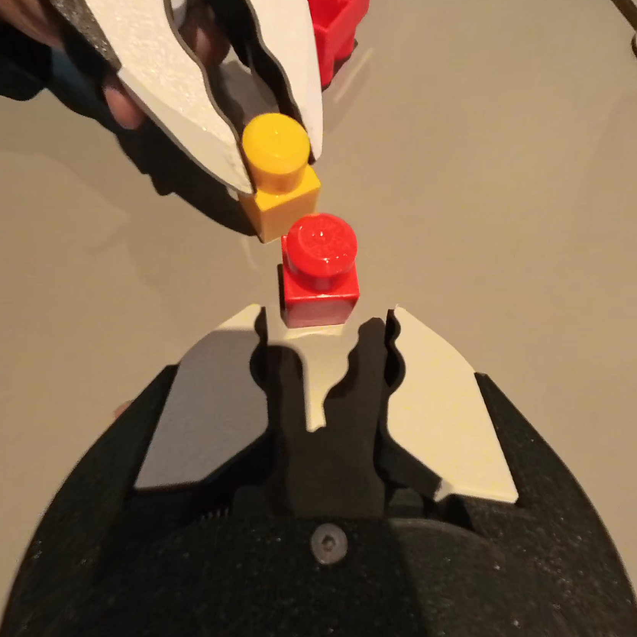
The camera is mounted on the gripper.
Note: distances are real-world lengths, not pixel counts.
Prompt: Compute the norm of the vector from point 574,427 to point 233,40.
Response: roughly 10.0 inches

Prompt: What depth would a depth sensor at the camera report for point 273,333?
Response: roughly 6.3 inches

Prompt: Would you say point 192,98 sits under 2.3 inches away from the camera?
Response: no

Prompt: Tell me the distance from the camera to point 157,354.
Response: roughly 6.0 inches

Prompt: Could you estimate how far point 590,224 is from the camera?
Response: roughly 7.6 inches

